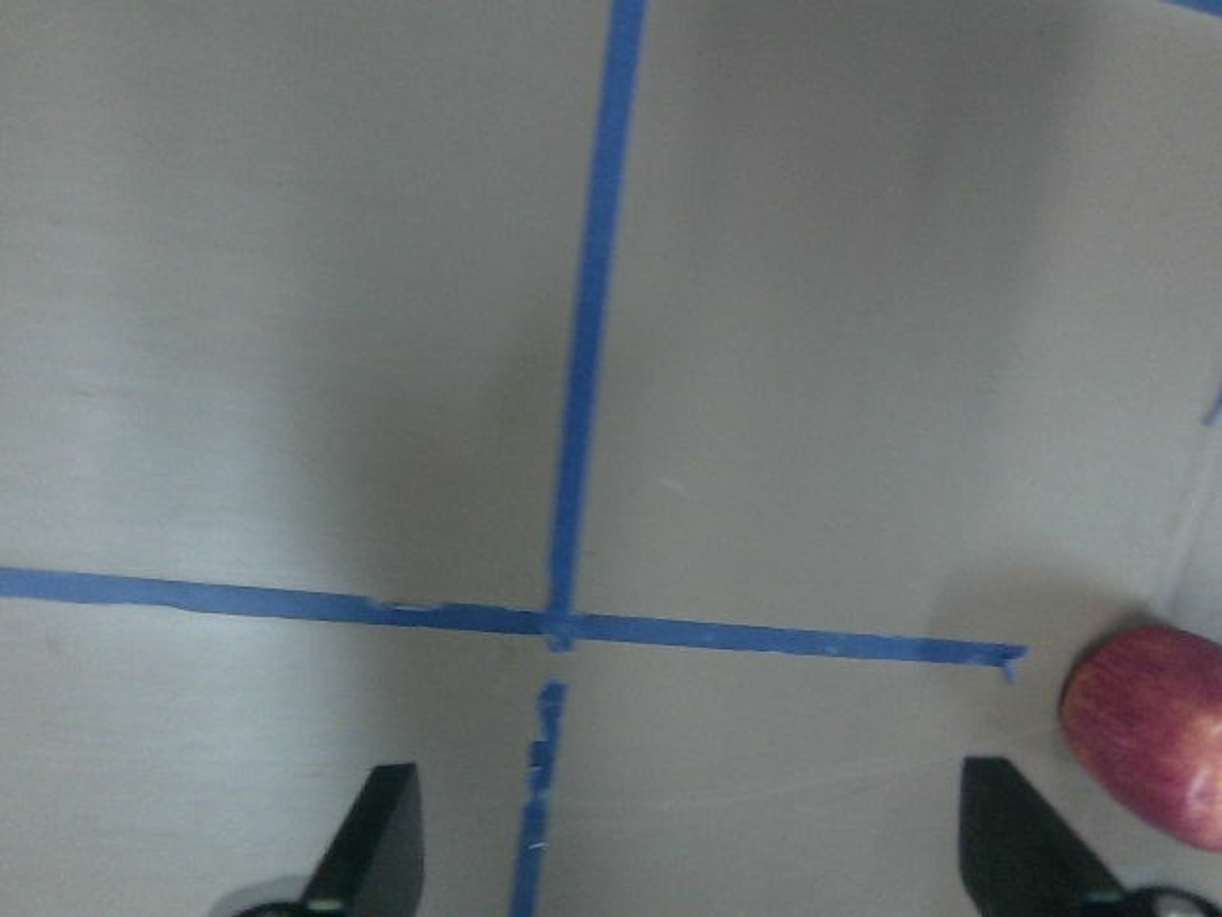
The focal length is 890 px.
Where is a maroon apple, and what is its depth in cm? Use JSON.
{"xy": [1142, 698], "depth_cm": 32.2}
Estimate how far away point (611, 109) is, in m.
0.264
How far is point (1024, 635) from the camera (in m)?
0.345
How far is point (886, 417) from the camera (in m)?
0.307
